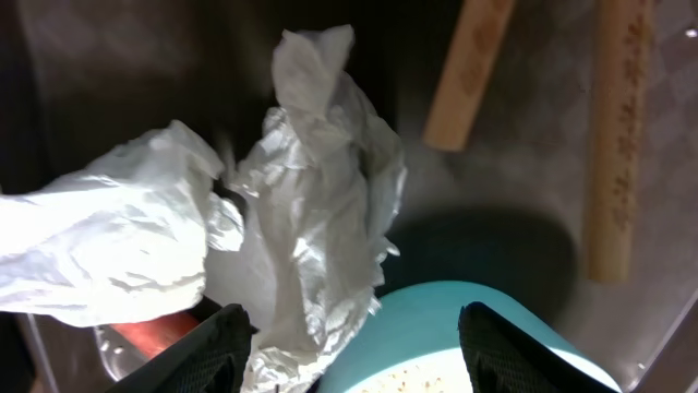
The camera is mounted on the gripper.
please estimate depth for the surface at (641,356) 181 mm
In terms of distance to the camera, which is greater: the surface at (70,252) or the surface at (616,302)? the surface at (616,302)
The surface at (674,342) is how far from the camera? 175 mm
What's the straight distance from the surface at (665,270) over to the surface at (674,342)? 47 mm
